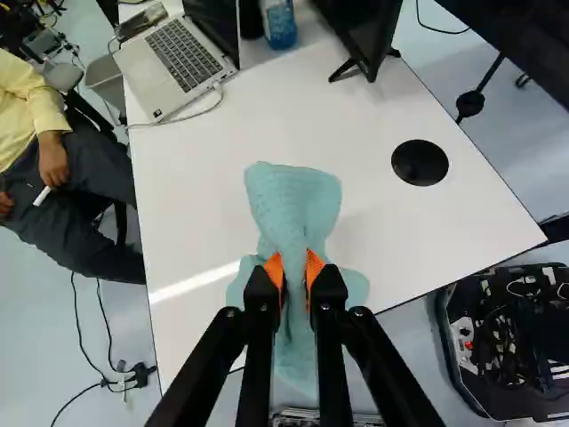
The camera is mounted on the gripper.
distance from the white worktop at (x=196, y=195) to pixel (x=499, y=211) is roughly 49.2 cm
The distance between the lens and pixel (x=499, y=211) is 31.0 cm.
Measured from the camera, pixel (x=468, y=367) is 76.8 cm away.
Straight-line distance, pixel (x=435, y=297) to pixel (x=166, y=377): 105.5 cm.
